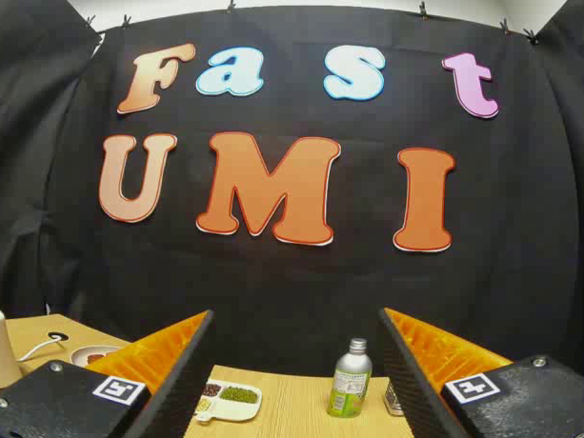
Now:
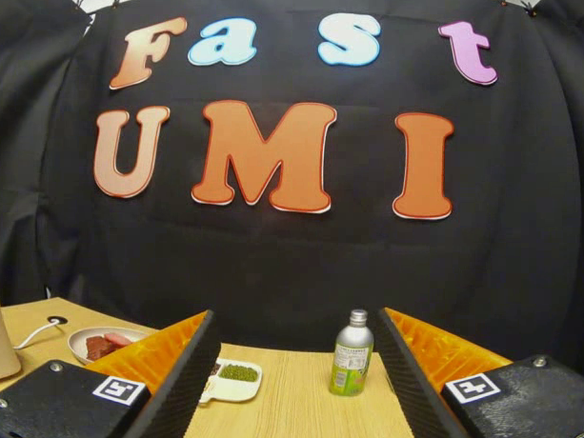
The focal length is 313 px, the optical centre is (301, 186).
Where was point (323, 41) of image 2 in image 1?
[329, 74]
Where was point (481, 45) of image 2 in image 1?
[483, 77]
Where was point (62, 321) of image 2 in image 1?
[63, 337]
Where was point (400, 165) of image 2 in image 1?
[402, 199]
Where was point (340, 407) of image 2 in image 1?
[338, 427]
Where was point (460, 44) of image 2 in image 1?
[463, 76]
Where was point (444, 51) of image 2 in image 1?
[447, 84]
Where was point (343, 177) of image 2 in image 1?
[346, 211]
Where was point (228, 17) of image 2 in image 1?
[236, 46]
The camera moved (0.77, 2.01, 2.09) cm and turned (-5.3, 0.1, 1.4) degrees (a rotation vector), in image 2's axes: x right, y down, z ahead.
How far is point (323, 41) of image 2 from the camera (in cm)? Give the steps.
In image 1: (329, 74)
Lens distortion: too large to triangulate
Depth by eye: about 89.4 cm
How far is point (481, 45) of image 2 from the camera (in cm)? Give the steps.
In image 1: (483, 77)
Lens distortion: too large to triangulate
Depth by eye: about 84.9 cm
